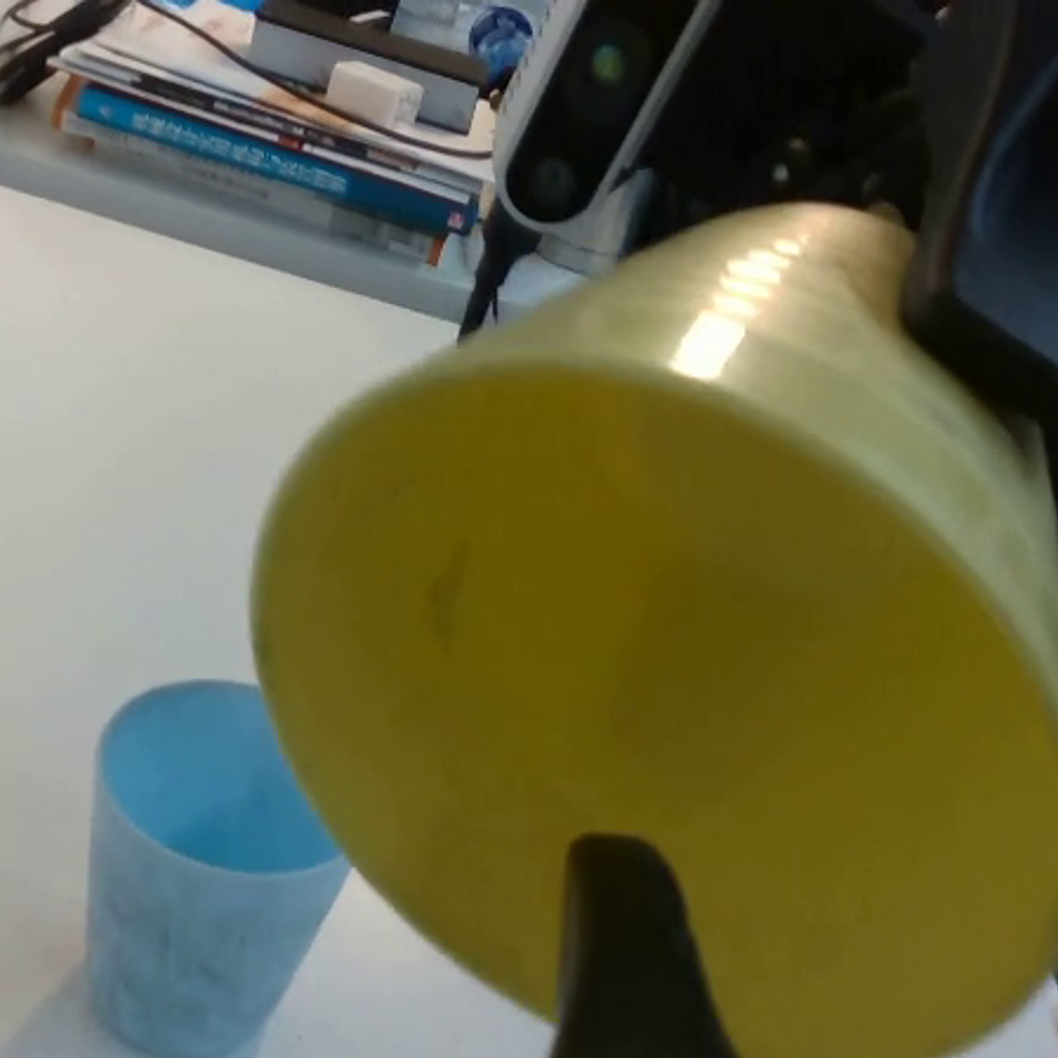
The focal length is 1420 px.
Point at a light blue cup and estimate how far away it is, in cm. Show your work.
Location: (220, 873)
Edges: (90, 866), (342, 876)
Apparent size = sqrt((342 - 90)^2 + (876 - 866)^2) = 252 px
Physical size ≈ 7.6 cm
Distance from the camera = focal length * physical size / apparent size = 1420 * 7.6 / 252 = 42.8 cm
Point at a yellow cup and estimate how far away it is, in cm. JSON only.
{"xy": [717, 625], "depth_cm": 15.7}
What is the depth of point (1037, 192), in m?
0.19
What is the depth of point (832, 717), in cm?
14.8
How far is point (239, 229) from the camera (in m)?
1.24
